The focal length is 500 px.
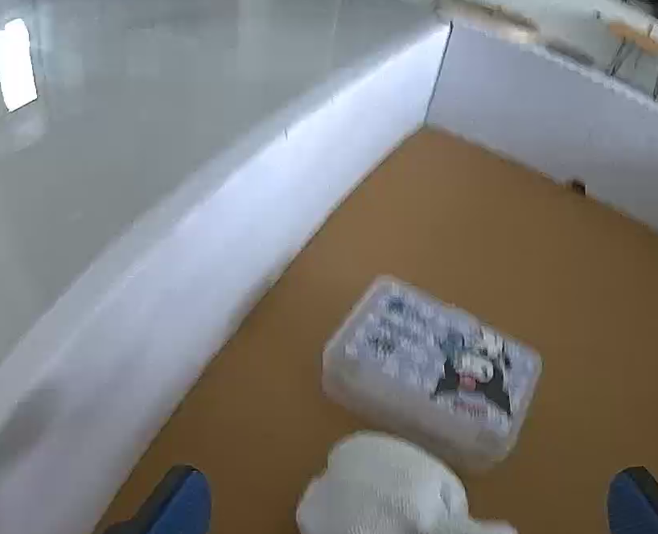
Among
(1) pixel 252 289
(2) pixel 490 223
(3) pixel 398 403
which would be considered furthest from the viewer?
(2) pixel 490 223

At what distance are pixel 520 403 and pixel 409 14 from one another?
8.884ft

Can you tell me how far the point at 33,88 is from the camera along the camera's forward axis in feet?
5.287

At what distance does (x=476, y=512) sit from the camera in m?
0.185

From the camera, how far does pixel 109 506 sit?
176mm

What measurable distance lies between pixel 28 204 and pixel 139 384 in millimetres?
1215

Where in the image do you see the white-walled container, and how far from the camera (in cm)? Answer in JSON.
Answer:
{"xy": [577, 128], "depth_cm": 35.7}

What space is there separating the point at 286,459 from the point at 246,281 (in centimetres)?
8.8

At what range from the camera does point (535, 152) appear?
0.381m

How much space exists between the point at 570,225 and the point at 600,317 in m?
0.090

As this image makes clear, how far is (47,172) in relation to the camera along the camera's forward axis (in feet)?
4.035

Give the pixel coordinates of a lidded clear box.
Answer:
(433, 369)

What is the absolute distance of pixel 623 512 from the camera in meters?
0.082

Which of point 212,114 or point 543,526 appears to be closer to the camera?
point 543,526

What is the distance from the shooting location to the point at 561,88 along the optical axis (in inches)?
13.73

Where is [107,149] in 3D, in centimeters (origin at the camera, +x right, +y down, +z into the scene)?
(-65.0, -35.4, 132.0)

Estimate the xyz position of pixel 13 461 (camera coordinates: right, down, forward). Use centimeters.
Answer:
(-10.0, 5.4, 12.2)

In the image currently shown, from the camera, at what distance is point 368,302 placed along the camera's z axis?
223 mm

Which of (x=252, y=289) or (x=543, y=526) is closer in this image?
(x=543, y=526)
